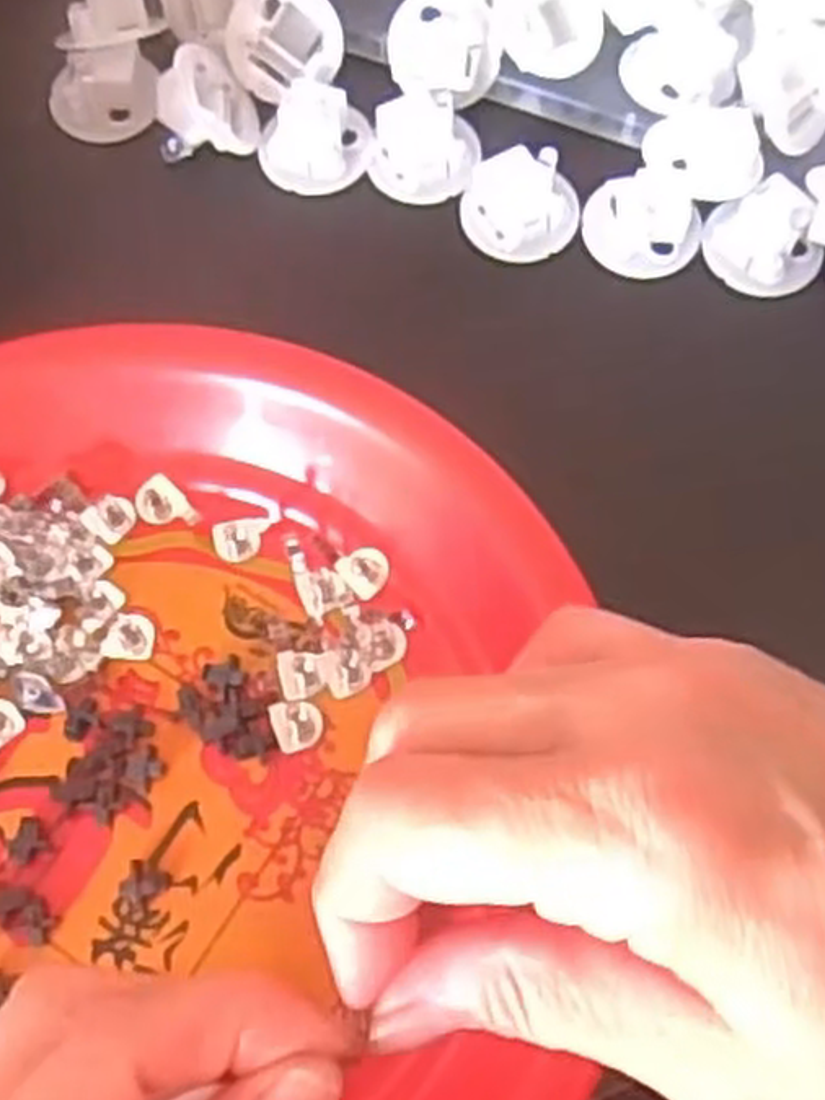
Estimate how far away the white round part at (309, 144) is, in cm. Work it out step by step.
Edge pixels: (309, 79), (309, 197)
Real size ≈ 3.3 cm
Size in pixels = 197 - 79 = 118 px
Focal length ≈ 1220 px
Depth = focal length × real size / size in pixels = 1220 × 3.3 / 118 = 34.1 cm
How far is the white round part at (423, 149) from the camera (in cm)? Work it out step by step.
Edge pixels: (371, 155), (481, 155)
Real size ≈ 3.1 cm
Size in pixels = 481 - 371 = 110 px
Depth = focal length × real size / size in pixels = 1220 × 3.1 / 110 = 34.4 cm
